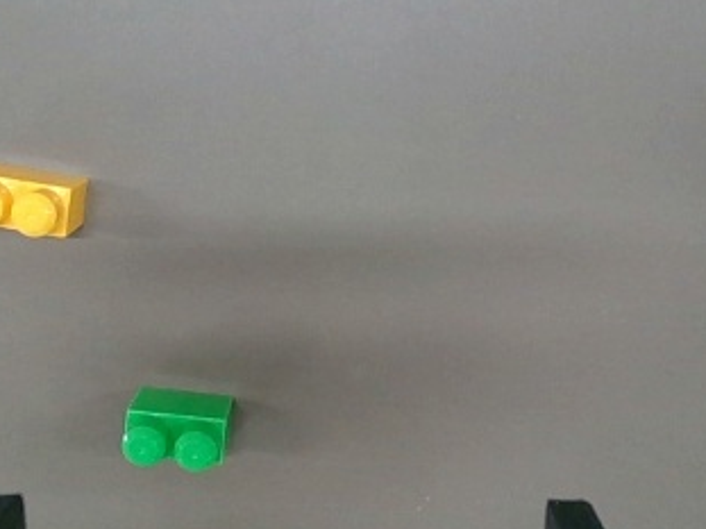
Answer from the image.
Edge to edge, how wide is the green two-stud brick? 6 cm
Range to the green two-stud brick? 54 cm
